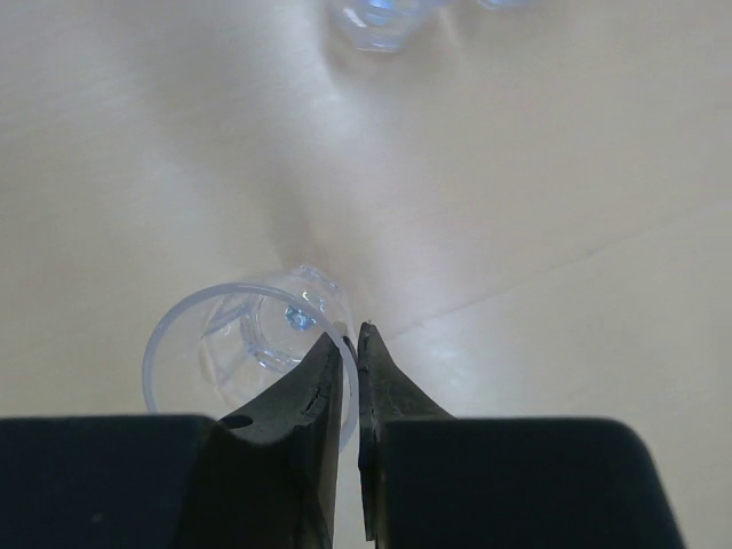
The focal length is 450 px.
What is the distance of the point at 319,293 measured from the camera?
247 millimetres

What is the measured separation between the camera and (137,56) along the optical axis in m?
0.217

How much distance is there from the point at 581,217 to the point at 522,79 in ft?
0.270

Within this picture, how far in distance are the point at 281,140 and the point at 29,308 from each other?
6.28 inches

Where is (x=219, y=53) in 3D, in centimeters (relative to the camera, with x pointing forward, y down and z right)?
(22.1, -11.0, -7.3)

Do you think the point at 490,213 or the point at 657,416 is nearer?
the point at 490,213

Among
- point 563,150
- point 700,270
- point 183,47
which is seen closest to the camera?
point 183,47

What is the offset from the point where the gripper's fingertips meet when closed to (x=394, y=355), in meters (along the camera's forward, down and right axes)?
(0.109, 0.025, 0.020)

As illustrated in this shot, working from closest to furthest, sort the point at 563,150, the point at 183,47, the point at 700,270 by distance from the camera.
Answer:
the point at 183,47, the point at 563,150, the point at 700,270

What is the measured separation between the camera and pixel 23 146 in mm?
220

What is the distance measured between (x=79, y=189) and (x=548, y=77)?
0.249 metres

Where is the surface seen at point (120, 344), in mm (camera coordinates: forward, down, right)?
(243, 36, -134)

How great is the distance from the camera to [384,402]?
3.28 inches

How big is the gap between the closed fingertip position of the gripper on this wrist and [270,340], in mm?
109

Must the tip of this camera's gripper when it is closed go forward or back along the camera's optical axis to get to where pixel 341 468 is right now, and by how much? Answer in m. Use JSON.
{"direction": "back", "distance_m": 0.103}

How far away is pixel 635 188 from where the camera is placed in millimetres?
252

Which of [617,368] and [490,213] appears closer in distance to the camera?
[490,213]

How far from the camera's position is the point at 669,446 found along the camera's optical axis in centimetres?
28.6

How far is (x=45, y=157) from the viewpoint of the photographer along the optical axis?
8.74 inches

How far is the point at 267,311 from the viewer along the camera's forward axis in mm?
245

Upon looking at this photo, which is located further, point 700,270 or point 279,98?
point 700,270

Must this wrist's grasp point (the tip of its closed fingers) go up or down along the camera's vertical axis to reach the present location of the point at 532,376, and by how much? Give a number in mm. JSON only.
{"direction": "down", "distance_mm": 40}

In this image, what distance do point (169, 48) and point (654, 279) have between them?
0.292 meters

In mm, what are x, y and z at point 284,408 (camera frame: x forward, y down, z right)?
(81, 23, -15)

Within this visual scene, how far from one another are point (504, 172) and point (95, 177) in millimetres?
213

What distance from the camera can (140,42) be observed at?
8.52 inches

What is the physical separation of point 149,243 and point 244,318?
0.063 m
